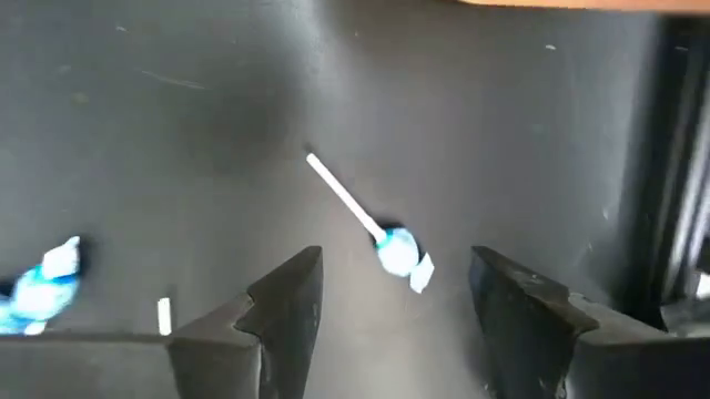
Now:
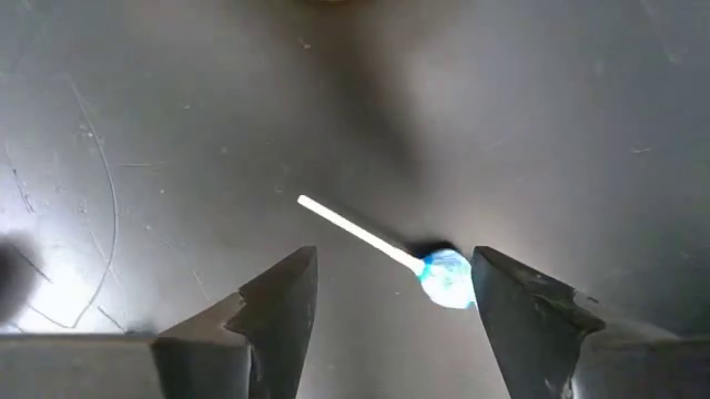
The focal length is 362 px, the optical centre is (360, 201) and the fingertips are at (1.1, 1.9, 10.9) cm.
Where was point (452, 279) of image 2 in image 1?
[403, 252]
